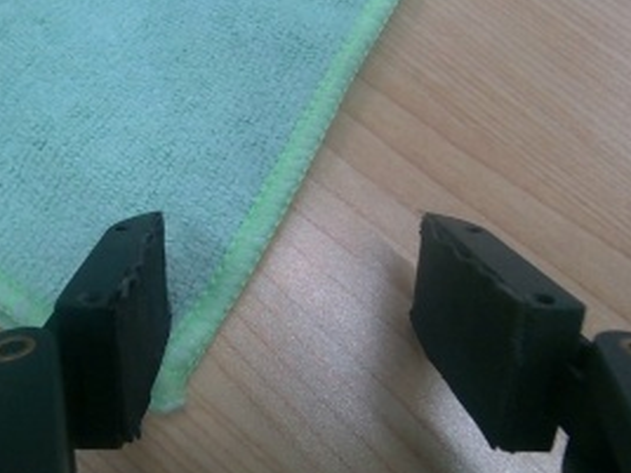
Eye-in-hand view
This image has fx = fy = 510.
[request] Compute the depth of the spot at (201, 198) in camera coordinates. Round it. Tell me briefly.
[reply] Around 10 cm.
[request] camera to the spot at (457, 90) distance pls
Round it. Tell me briefly.
[reply] Somewhere near 14 cm.
[request] The spot at (182, 243) — depth? Round it. Tell me briefly.
[reply] That's 10 cm.
